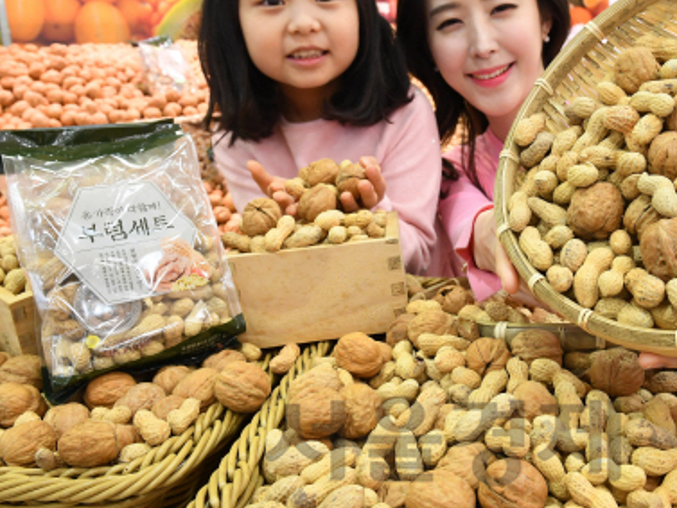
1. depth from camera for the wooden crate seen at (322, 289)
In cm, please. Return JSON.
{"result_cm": 67.0}
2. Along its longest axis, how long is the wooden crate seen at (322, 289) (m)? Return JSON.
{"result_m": 0.157}
